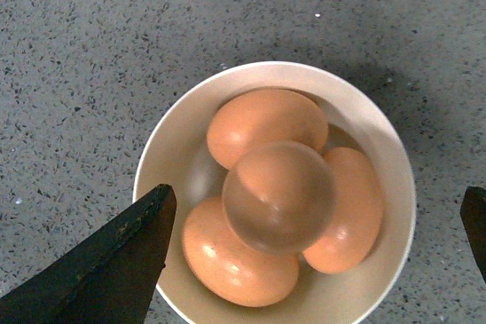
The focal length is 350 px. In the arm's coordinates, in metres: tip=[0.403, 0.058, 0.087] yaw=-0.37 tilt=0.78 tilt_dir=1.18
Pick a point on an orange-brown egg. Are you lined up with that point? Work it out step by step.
Orange-brown egg: at (249, 277)
Spot straight below the gripper: (307, 197)
Error right in the image ≈ -0.020 m
Error up in the image ≈ -0.031 m
Image right, in the arm's axes = (cos(yaw), sin(yaw)) = (cos(-0.37), sin(-0.37)) = (0.932, -0.362)
Image up, in the arm's axes = (-sin(yaw), cos(yaw)) = (0.362, 0.932)
Move = error right · image right + error up · image up = -0.020 · (0.932, -0.362) + (-0.031) · (0.362, 0.932) = (-0.030, -0.022) m
Target = tip + move = (0.403, 0.058) + (-0.030, -0.022) = (0.373, 0.036) m
Length of the move = √((-0.030)² + (-0.022)²) = 0.037 m
Lined up (within 0.02 m)? 0.037 ≥ 0.02, so no
